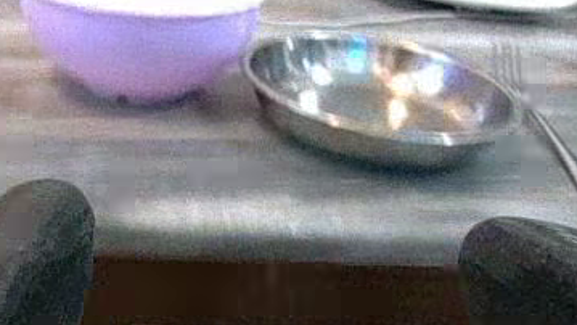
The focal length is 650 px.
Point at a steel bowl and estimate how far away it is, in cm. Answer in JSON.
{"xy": [389, 102], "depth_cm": 40.1}
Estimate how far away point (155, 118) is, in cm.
35.5
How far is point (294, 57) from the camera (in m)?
0.397
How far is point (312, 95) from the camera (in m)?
0.392
